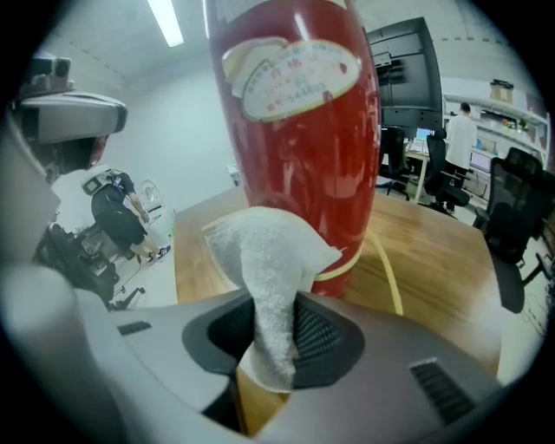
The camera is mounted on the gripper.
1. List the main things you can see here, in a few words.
Red cylinder, white cloth, gripper, wooden table, office chairs, people, large screen
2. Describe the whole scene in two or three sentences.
A gripper pinches a white cloth in front of a large, shiny red cylinder with a label, which stands on a wooden table. Behind it is a bright room with white walls, black office chairs, desks and a large dark screen. One person in dark clothes is bending over on the left, and another in a white top stands on the right.
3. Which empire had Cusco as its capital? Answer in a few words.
The Inca Empire
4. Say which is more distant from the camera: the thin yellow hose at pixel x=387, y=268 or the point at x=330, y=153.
the thin yellow hose at pixel x=387, y=268
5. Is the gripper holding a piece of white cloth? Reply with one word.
Yes
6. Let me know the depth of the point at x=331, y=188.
7.3 centimetres
